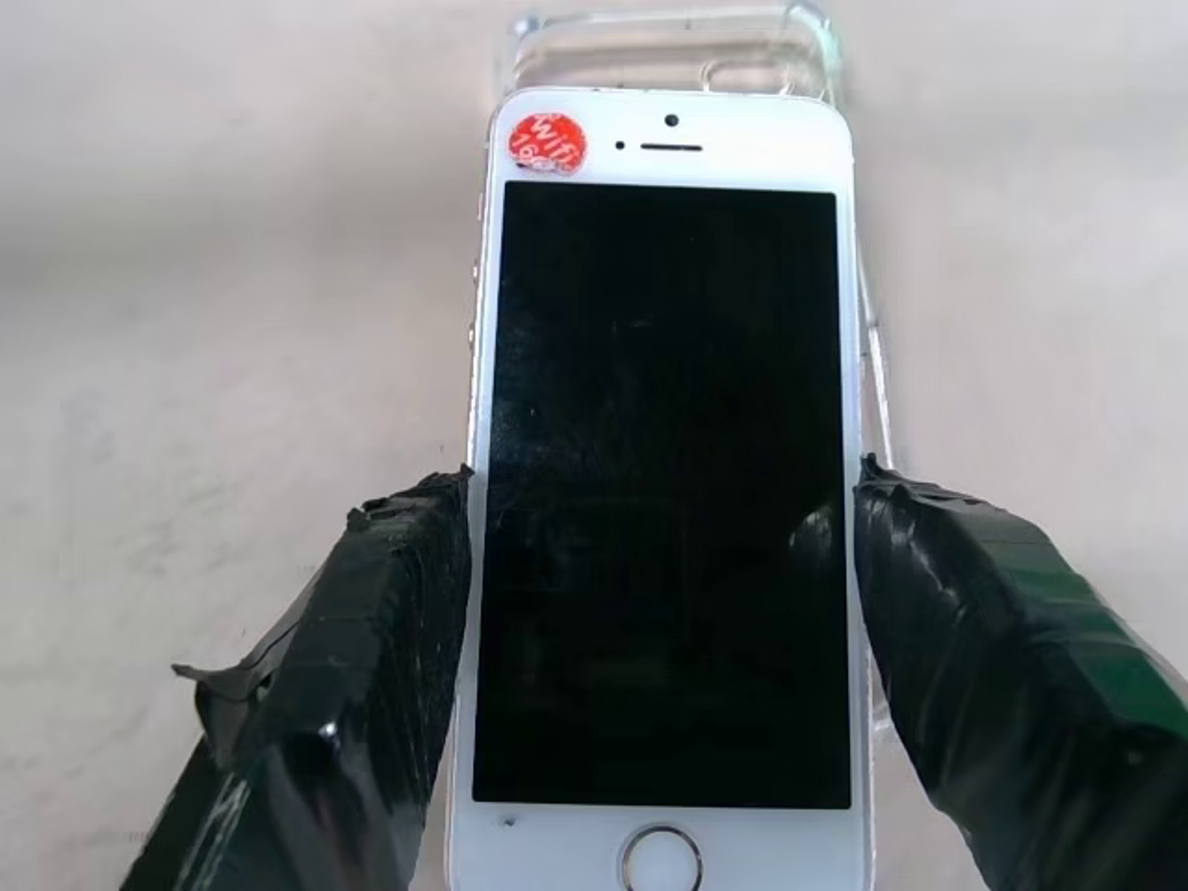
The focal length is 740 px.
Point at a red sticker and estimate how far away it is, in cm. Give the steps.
Position in the image: (546, 142)
Endpoints: (507, 143), (587, 143)
Span in pixels = 587 - 507 = 80 px
True span ≈ 1.2 cm
Depth = focal length · true span / span in pixels = 740 · 1.2 / 80 = 11.1 cm
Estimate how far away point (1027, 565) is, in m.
0.07
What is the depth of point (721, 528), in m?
0.10
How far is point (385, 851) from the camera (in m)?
0.06
